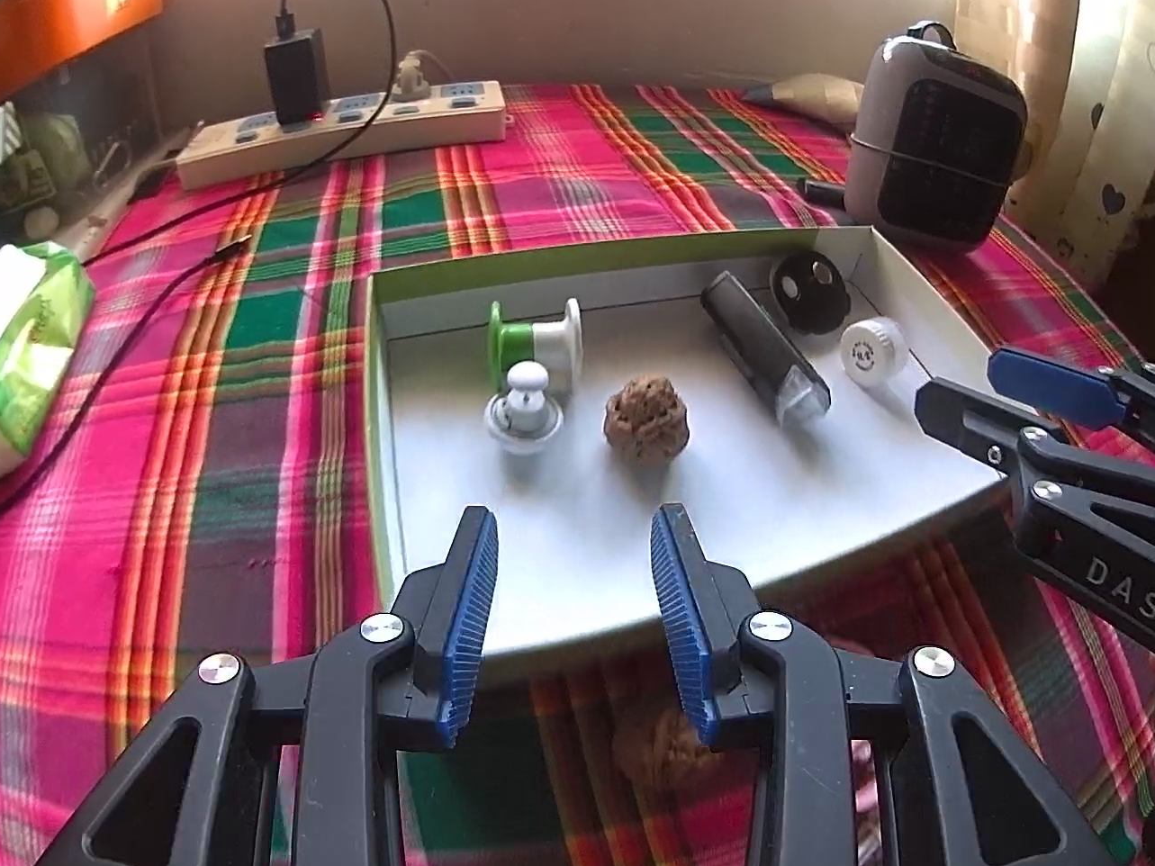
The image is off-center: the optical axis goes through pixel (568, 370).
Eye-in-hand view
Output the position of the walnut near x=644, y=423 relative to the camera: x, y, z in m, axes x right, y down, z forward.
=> 0.022, 0.013, 0.168
